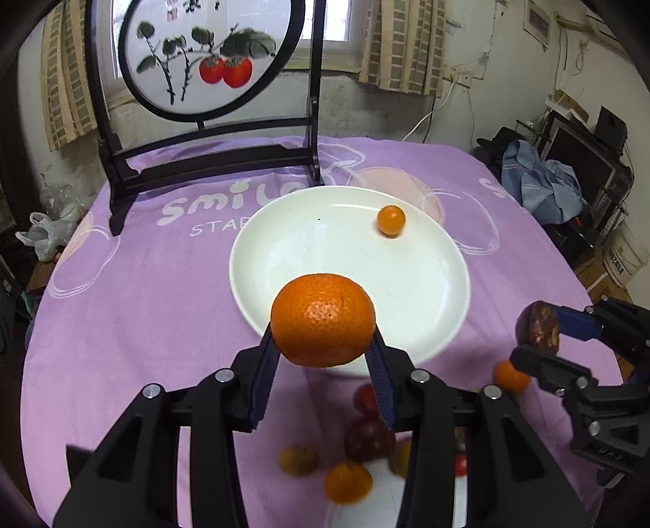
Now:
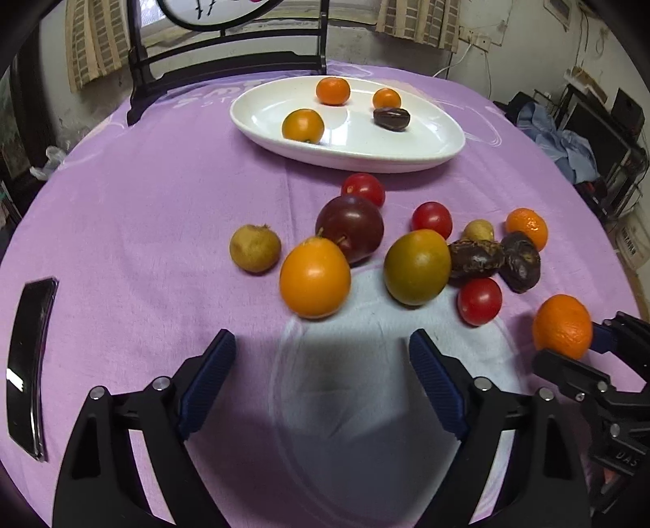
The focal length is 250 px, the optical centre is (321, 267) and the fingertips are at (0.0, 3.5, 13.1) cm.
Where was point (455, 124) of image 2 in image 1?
[461, 261]
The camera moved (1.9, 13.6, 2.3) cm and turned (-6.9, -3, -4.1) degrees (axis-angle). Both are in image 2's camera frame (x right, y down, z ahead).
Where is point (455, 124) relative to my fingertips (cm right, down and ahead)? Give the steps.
Match in image 1: (461, 261)
Lens distortion: too large to triangulate
Depth ≈ 22.3 cm
Right of the camera ≈ 15.5 cm
Down from the camera ≈ -16.5 cm
Offset = (right, down, depth) - fingertips = (15.5, -16.5, 22.3) - (0.0, 3.5, 13.1) = (15.5, -20.0, 9.2) cm
If I closed now, would that point be between the fingertips? no
